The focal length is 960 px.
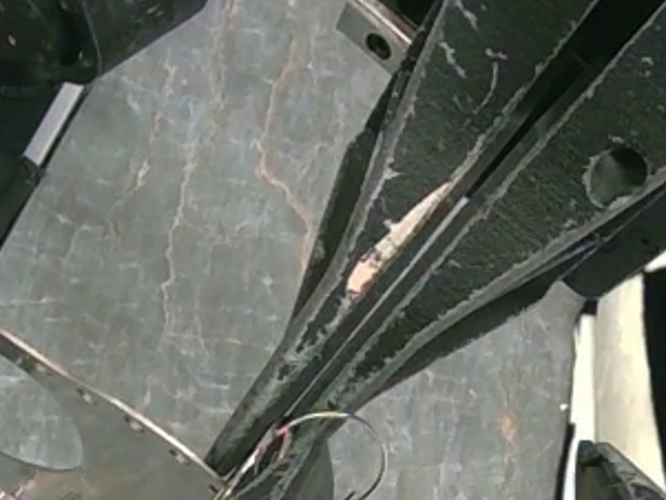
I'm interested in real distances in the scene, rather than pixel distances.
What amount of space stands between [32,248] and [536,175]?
405mm

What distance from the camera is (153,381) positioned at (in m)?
0.52

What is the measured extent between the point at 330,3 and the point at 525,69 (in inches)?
20.25

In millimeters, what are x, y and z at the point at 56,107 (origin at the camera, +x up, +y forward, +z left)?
(71, 523, 138)

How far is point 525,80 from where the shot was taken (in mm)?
137

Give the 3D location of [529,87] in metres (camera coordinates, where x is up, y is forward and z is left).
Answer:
(0.023, 0.137, -0.028)

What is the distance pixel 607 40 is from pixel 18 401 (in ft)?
1.35

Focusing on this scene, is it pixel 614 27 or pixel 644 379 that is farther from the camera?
pixel 644 379

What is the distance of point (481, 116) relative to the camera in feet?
0.46

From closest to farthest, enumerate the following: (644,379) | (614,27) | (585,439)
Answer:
(614,27) → (644,379) → (585,439)

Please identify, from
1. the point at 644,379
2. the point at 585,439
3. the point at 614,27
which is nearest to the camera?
the point at 614,27

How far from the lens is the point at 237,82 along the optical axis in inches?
23.01

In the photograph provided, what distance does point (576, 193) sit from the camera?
139mm

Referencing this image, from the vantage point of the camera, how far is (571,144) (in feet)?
0.45

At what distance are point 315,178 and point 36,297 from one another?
0.598 feet

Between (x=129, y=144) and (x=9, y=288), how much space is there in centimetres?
10.2

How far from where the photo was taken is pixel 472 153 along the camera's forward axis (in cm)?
14.2

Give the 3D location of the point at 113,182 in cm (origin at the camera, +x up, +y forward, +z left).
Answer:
(3.4, 53.2, 11.3)

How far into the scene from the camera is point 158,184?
0.55 meters

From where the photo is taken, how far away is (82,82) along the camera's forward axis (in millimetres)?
419
